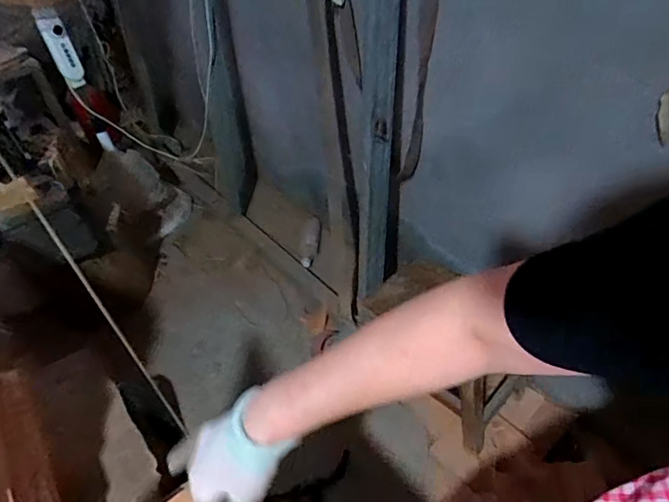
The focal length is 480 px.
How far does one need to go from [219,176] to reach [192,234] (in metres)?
0.38

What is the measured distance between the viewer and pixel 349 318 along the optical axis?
1337 mm

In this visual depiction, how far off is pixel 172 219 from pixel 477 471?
1368 mm

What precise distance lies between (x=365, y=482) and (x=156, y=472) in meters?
0.44

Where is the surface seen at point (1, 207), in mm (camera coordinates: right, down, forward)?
(-818, -108, 1218)

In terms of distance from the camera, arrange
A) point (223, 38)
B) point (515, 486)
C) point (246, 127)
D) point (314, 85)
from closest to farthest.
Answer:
point (515, 486) → point (314, 85) → point (223, 38) → point (246, 127)

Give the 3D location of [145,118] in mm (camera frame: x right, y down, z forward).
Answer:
(-995, -702, 2563)

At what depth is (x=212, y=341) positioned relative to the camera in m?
1.48

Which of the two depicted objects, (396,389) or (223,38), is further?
(223,38)

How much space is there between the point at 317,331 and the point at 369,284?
313 mm

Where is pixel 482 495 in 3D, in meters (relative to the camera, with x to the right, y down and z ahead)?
(0.310, 0.509, 0.995)

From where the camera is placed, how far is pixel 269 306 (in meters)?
1.53

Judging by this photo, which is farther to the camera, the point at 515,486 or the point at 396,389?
the point at 515,486

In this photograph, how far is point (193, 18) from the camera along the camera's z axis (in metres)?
1.59

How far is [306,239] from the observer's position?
1643mm

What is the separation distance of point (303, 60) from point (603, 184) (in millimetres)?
882

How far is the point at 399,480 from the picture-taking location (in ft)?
3.47

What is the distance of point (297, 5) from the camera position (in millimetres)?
1215

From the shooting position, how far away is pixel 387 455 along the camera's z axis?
108.9cm

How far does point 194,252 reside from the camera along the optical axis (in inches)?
69.30

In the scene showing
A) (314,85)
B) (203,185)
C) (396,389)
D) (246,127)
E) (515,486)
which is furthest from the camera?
(203,185)

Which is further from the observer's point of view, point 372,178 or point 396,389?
point 372,178

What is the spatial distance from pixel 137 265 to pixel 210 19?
0.84 metres
